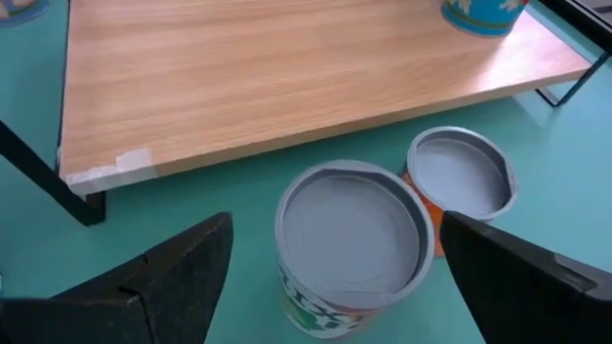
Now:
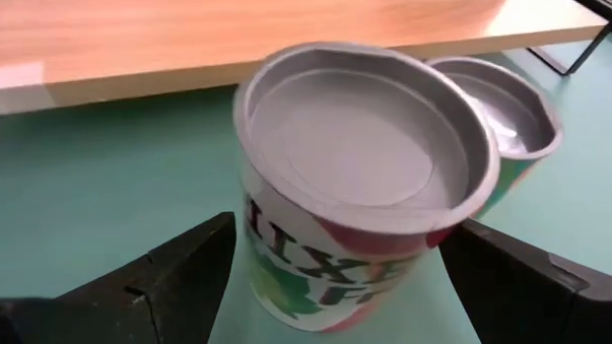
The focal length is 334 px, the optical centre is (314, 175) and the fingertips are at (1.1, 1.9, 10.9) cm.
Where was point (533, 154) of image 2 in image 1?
[493, 214]
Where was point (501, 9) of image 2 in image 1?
[496, 60]
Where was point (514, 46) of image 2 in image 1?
[502, 96]
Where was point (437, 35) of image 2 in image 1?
[435, 94]
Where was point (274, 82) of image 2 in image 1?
[300, 188]
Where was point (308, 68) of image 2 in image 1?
[323, 176]
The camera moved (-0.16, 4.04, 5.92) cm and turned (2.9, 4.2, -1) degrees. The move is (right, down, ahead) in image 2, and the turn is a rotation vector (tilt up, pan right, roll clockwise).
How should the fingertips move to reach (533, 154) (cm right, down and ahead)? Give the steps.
In image 1: (493, 214)
Lens distortion: small
Corrected for the turn = (493, 214) rotated by (-2.9, -4.2, 1) degrees = (463, 232)
Disparity in y = 232 - 154 = 78 px
Pixels from centre = 232 - 175 = 57 px
Depth = (focal length · move down - pixels from centre · move ahead) / disparity = (334 · 4.04 - 57 · 5.92) / 78 = (1349.36 - 337.44) / 78 = 1011.92 / 78 = 13.0 cm
Right of the camera = (x - centre x) · depth / focal length = (533 - 314) · 13.0 / 334 = 8.5 cm
Down from the camera = (y - centre y) · depth / focal length = (154 - 175) · 13.0 / 334 = -0.8 cm
Offset = (right, down, depth) - fingertips = (8.5, -0.8, 13.0) - (1.1, 1.9, 10.9) = (7.4, -2.7, 2.1) cm
If I closed now, would that point be between the fingertips? no
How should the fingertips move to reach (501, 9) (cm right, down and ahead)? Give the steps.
In image 1: (496, 60)
Lens distortion: small
Corrected for the turn = (496, 60) rotated by (-2.9, -4.2, 1) degrees = (465, 85)
Disparity in y = 85 - 9 = 76 px
Pixels from centre = 85 - 175 = -90 px
Depth = (focal length · move down - pixels from centre · move ahead) / disparity = (334 · 4.04 - (-90) · 5.92) / 76 = (1349.36 - (-532.8)) / 76 = 1882.16 / 76 = 24.8 cm
Right of the camera ≈ 14.1 cm
Down from the camera ≈ -12.5 cm
Offset = (right, down, depth) - fingertips = (14.1, -12.5, 24.8) - (1.1, 1.9, 10.9) = (13.0, -14.4, 13.9) cm
If I closed now, would that point be between the fingertips? no
